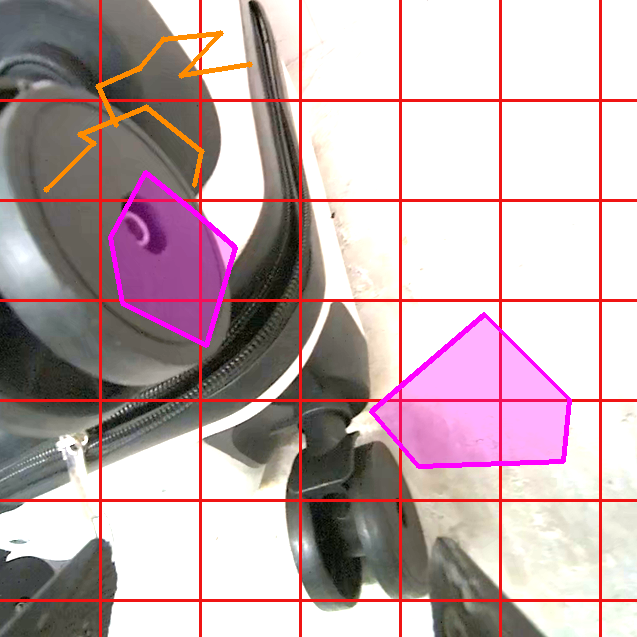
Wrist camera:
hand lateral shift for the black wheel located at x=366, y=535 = right by 42mm
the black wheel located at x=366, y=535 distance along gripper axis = 46mm
